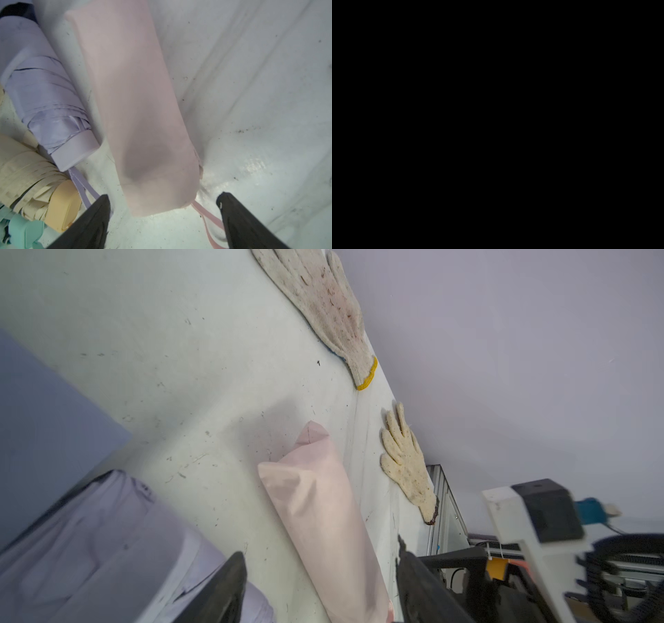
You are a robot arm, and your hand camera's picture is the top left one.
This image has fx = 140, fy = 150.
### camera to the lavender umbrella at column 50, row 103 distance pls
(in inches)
5 in

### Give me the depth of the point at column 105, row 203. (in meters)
0.09 m

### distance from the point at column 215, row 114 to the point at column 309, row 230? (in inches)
5 in

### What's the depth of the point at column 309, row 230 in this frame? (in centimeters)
13 cm

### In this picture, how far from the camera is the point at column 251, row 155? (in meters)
0.13 m

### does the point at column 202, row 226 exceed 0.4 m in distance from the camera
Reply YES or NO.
NO

